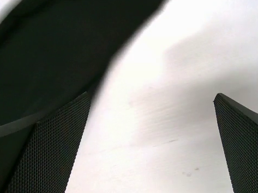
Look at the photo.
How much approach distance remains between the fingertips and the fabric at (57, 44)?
Estimated 0.131 m.
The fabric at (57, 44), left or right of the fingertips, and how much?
About 0.135 m left, I think.
